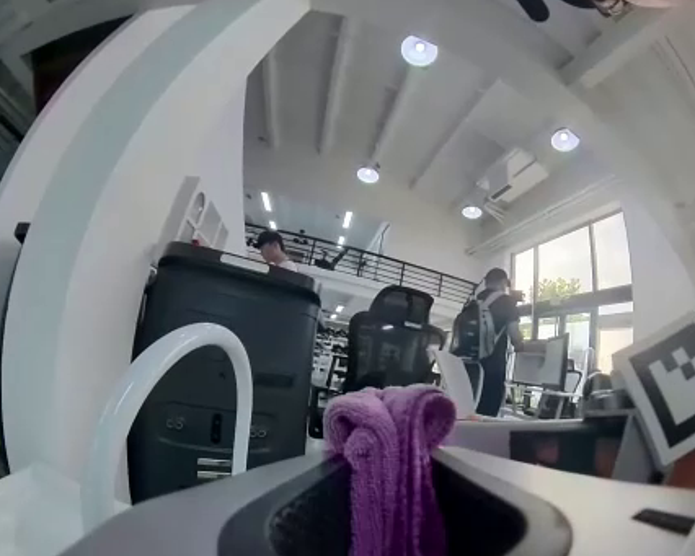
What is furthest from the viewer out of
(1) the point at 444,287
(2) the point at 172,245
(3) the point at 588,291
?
(1) the point at 444,287

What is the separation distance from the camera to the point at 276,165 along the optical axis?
237.37 inches

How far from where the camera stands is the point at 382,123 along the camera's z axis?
525.9 cm

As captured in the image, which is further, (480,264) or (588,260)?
(480,264)

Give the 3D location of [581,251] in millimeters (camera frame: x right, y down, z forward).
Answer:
(4665, -764, 3764)

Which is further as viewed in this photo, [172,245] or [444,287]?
[444,287]

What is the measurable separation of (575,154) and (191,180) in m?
6.124

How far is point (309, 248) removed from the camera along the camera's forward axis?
6.313 metres

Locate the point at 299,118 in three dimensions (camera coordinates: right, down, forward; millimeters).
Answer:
(-1154, -3672, 5383)

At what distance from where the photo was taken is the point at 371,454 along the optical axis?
0.077 metres

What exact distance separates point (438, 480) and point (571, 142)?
5.494m

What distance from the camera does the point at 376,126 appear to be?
17.662 feet

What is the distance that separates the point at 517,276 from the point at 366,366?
6.229 metres

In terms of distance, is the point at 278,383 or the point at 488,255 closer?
the point at 278,383

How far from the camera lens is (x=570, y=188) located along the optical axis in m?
3.718

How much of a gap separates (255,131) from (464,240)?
600.7 centimetres

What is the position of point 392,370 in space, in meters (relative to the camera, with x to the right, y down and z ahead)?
(0.191, 0.402, 1.002)

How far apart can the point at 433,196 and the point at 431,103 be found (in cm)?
247.6

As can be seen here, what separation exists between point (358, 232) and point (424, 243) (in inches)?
70.89

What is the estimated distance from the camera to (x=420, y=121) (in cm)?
486.0

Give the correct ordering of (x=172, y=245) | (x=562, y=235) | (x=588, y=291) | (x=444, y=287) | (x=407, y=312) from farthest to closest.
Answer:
1. (x=444, y=287)
2. (x=562, y=235)
3. (x=588, y=291)
4. (x=407, y=312)
5. (x=172, y=245)

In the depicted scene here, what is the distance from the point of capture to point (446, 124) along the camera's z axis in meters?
4.709

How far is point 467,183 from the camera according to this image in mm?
5671
